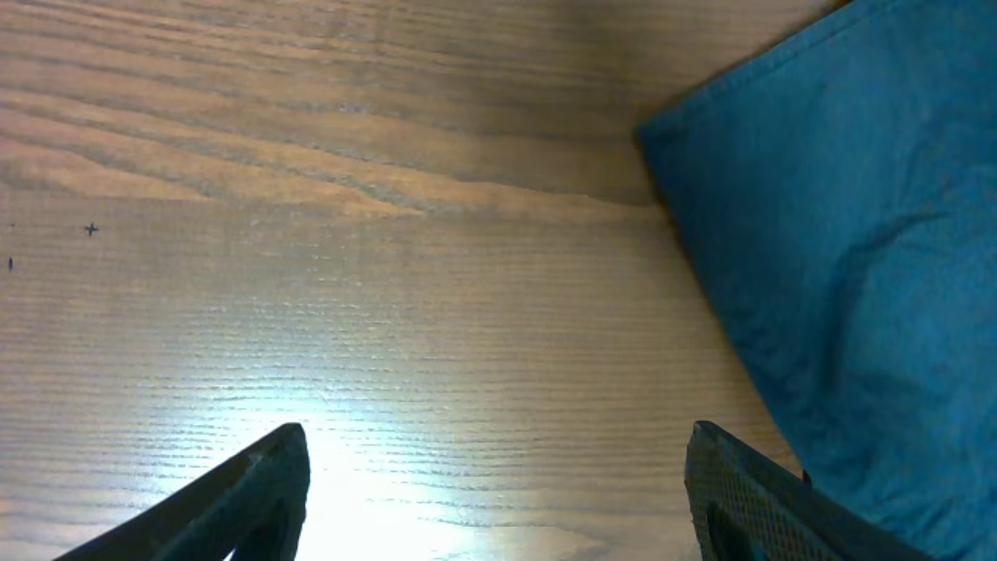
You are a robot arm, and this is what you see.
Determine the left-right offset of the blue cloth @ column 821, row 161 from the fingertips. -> 19.1 centimetres right, roughly.
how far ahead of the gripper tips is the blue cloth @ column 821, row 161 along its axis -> Approximately 22.6 centimetres.
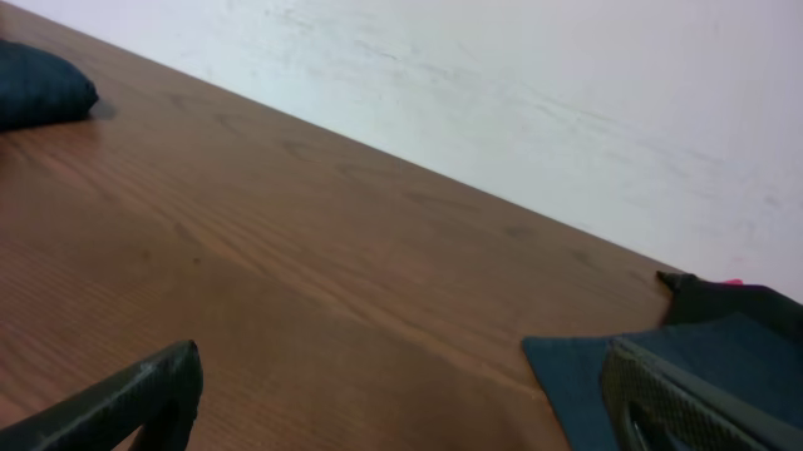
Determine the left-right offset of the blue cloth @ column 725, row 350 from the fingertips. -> 30.9 centimetres right, roughly.
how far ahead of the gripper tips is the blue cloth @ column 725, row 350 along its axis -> Approximately 22.8 centimetres.
